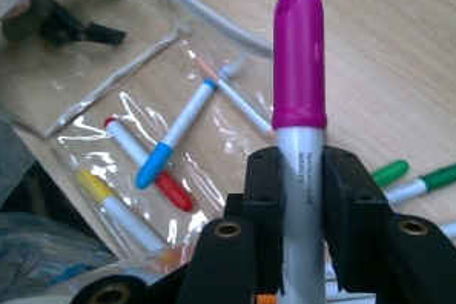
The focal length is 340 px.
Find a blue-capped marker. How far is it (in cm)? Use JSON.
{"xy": [152, 166], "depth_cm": 31.6}
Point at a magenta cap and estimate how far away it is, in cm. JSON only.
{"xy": [300, 88], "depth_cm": 10.2}
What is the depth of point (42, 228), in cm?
37.8
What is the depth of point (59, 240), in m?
0.363
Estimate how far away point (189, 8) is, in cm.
41.1
